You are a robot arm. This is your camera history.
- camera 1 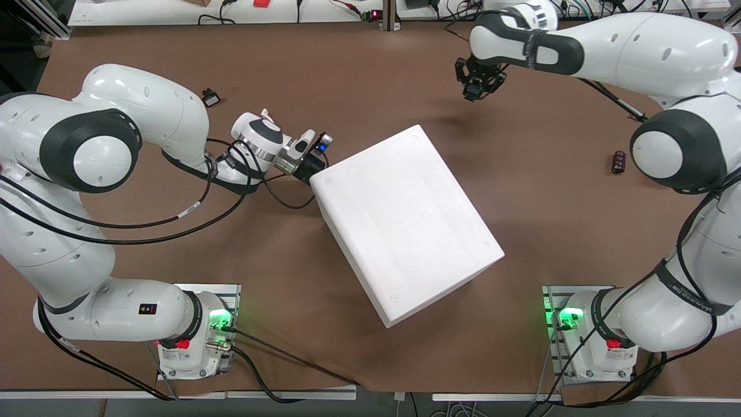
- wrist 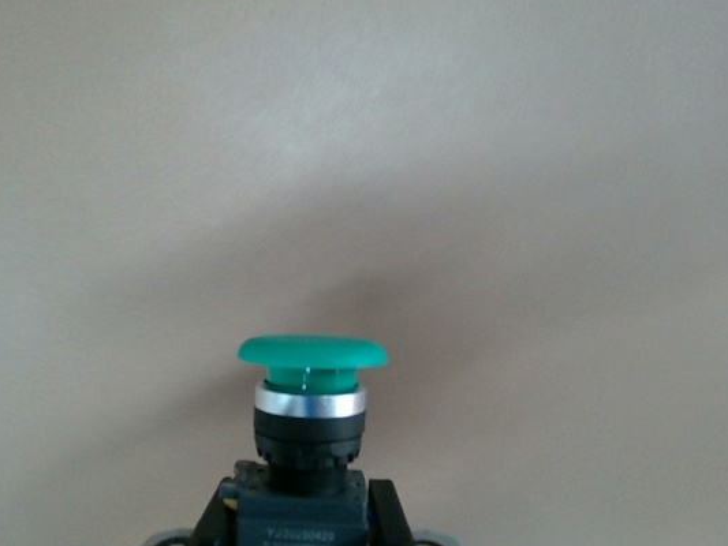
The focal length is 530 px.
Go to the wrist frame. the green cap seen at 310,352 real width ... 1.5 cm
